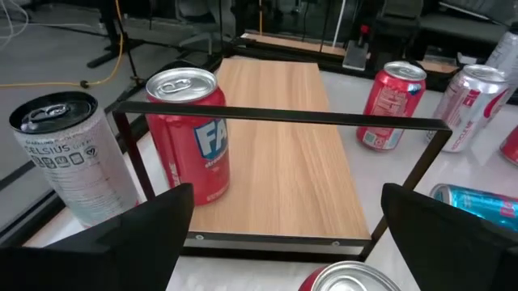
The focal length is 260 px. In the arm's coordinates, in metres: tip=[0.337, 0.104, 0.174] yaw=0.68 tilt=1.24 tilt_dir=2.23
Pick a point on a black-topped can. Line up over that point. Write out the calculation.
Black-topped can: at (63, 136)
Where the gripper would land: below the picture
Error right in the picture ≈ -0.143 m
Error up in the picture ≈ 0.068 m
Picture right, in the arm's axes = (cos(yaw), sin(yaw)) = (cos(0.68), sin(0.68)) = (0.778, 0.629)
Picture up, in the arm's axes = (-sin(yaw), cos(yaw)) = (-0.629, 0.778)
Move = error right * picture right + error up * picture up = -0.143 * (0.778, 0.629) + 0.068 * (-0.629, 0.778) = (-0.154, -0.037) m
Target = tip + move = (0.337, 0.104) + (-0.154, -0.037) = (0.183, 0.067) m
Distance to move = sqrt((-0.154)^2 + (-0.037)^2) = 0.158 m
Lined up before the move (within 0.02 m)? 0.158 >= 0.02, so no
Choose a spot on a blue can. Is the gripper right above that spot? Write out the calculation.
Blue can: at (494, 206)
Where the gripper would land: below the picture
Error right in the picture ≈ 0.243 m
Error up in the picture ≈ 0.103 m
Picture right, in the arm's axes = (cos(yaw), sin(yaw)) = (cos(0.68), sin(0.68)) = (0.778, 0.629)
Picture up, in the arm's axes = (-sin(yaw), cos(yaw)) = (-0.629, 0.778)
Move = error right * picture right + error up * picture up = 0.243 * (0.778, 0.629) + 0.103 * (-0.629, 0.778) = (0.124, 0.233) m
Target = tip + move = (0.337, 0.104) + (0.124, 0.233) = (0.461, 0.337) m
Distance to move = sqrt(0.124^2 + 0.233^2) = 0.264 m
Lined up (within 0.02 m)? 0.264 >= 0.02, so no
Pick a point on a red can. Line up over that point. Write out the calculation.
Red can: at (189, 137)
Where the gripper would land: below the picture
Error right in the picture ≈ -0.063 m
Error up in the picture ≈ 0.084 m
Picture right, in the arm's axes = (cos(yaw), sin(yaw)) = (cos(0.68), sin(0.68)) = (0.778, 0.629)
Picture up, in the arm's axes = (-sin(yaw), cos(yaw)) = (-0.629, 0.778)
Move = error right * picture right + error up * picture up = -0.063 * (0.778, 0.629) + 0.084 * (-0.629, 0.778) = (-0.102, 0.026) m
Target = tip + move = (0.337, 0.104) + (-0.102, 0.026) = (0.235, 0.130) m
Distance to move = sqrt((-0.102)^2 + 0.026^2) = 0.105 m
Lined up before the move (within 0.02 m)? 0.105 >= 0.02, so no
